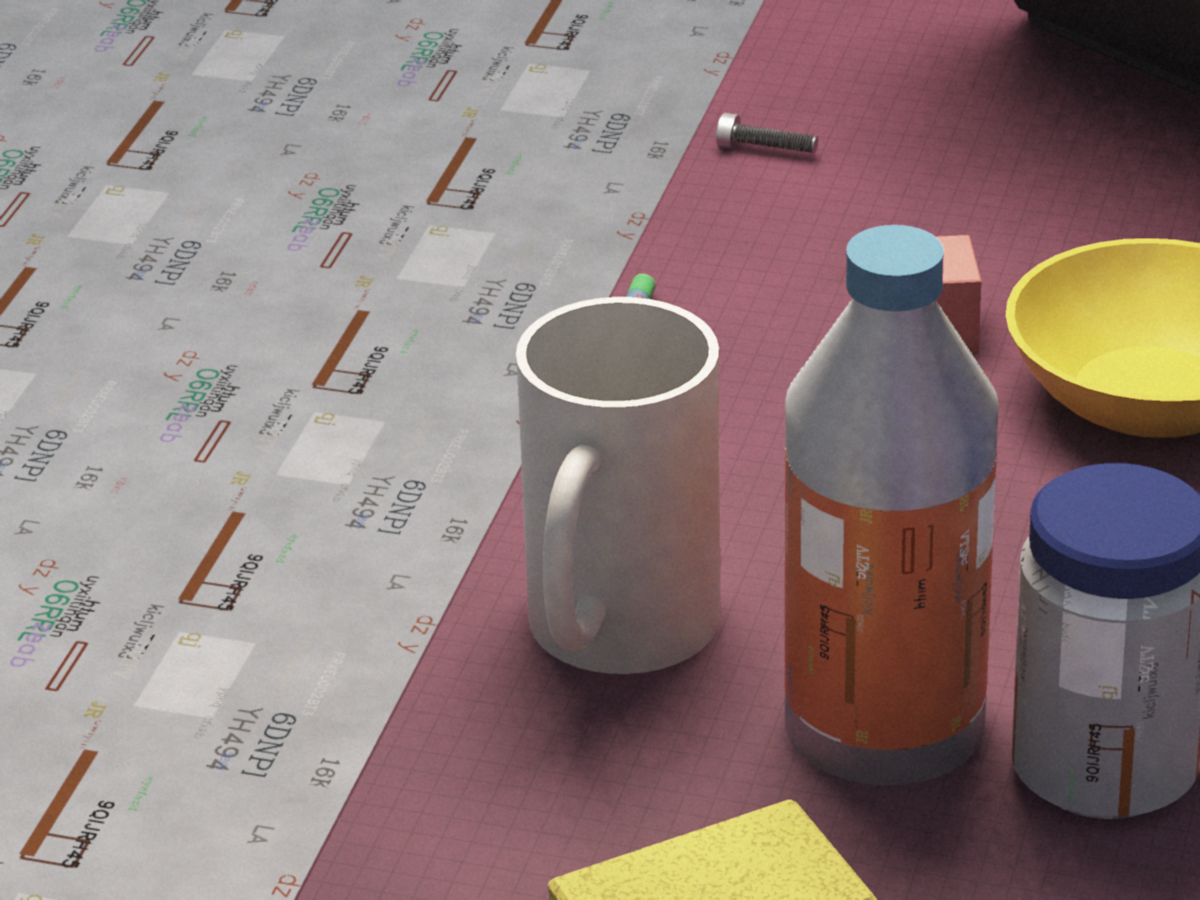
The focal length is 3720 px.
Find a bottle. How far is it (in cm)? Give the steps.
Location: (889, 527)
Edge pixels: (785, 504), (994, 505)
Apparent size = √((994 - 785)² + (505 - 504)²) = 209 px
Physical size ≈ 6.7 cm
Depth = focal length × physical size / apparent size = 3720 × 6.7 / 209 = 119.3 cm
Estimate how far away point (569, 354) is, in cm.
127.6
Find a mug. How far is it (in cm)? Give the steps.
Location: (621, 483)
Edge pixels: (616, 298), (620, 673)
Apparent size = √((620 - 616)² + (673 - 298)²) = 375 px
Physical size ≈ 12.9 cm
Depth = focal length × physical size / apparent size = 3720 × 12.9 / 375 = 128.0 cm
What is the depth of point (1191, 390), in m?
1.41
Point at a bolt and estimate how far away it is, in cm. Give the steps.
Location: (760, 136)
Edge pixels: (716, 130), (817, 144)
Apparent size = √((817 - 716)² + (144 - 130)²) = 102 px
Physical size ≈ 4.3 cm
Depth = focal length × physical size / apparent size = 3720 × 4.3 / 102 = 156.8 cm
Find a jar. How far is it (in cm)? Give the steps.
Location: (1109, 642)
Edge pixels: (1105, 464), (1105, 818)
Apparent size = 818 - 464 = 354 px
Physical size ≈ 11.5 cm
Depth = focal length × physical size / apparent size = 3720 × 11.5 / 354 = 120.8 cm
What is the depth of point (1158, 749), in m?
1.19
